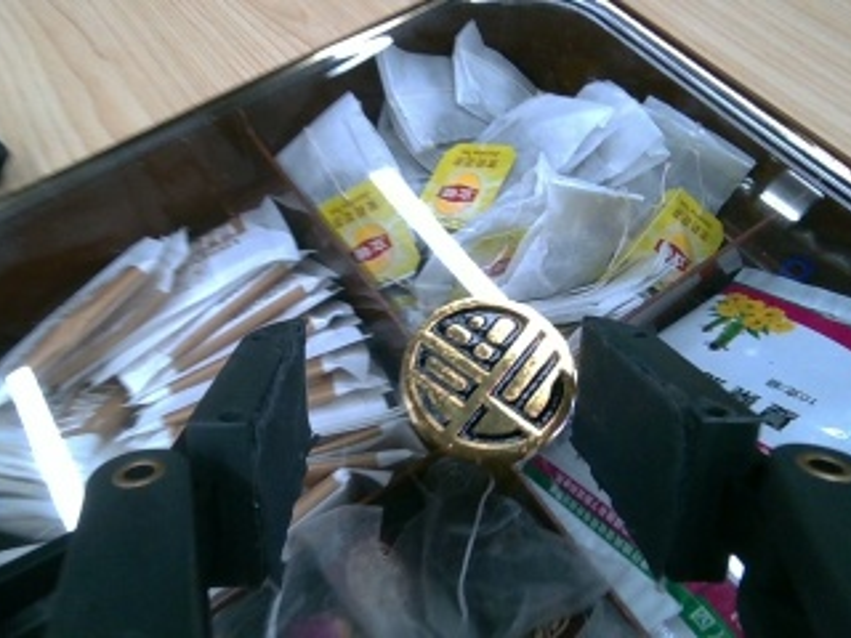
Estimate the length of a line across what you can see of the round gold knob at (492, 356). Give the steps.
Actual size ≈ 2.6 cm
Edge pixels: (476, 457), (502, 300)
Size in the image = sqrt((502 - 476)^2 + (457 - 300)^2) = 159 px
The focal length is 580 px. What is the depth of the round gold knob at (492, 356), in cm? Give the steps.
Depth = focal length * actual size / size in the image = 580 * 2.6 / 159 = 9.5 cm
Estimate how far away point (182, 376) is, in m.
0.159
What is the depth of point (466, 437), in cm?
8.8
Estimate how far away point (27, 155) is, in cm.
25.6
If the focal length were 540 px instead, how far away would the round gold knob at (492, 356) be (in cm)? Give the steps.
Depth = focal length * actual size / size in the image = 540 * 2.6 / 159 = 8.8 cm
